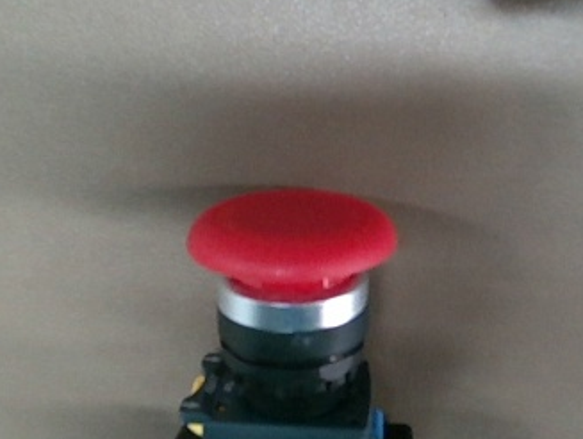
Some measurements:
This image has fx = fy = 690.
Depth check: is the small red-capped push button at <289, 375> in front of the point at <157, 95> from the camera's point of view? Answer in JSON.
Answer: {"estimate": true}
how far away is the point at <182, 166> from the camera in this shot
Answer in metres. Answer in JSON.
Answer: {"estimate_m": 0.149}
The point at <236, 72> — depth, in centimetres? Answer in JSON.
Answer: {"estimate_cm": 14.2}
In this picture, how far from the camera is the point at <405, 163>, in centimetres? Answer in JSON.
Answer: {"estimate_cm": 14.1}
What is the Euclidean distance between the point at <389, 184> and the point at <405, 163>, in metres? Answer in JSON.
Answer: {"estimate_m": 0.006}
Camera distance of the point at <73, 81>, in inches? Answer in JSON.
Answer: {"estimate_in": 5.8}
